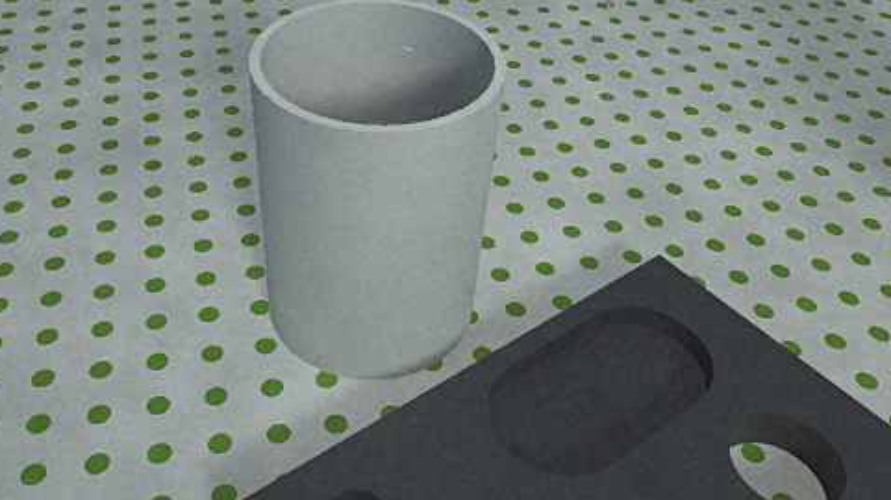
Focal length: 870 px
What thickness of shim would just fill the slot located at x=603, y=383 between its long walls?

1.6 in

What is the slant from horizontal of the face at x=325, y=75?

90 deg

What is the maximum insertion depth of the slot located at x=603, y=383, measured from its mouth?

0.3 in

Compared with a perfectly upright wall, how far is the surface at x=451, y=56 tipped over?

0 deg

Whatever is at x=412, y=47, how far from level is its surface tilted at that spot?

90 deg

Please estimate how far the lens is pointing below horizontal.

43 deg

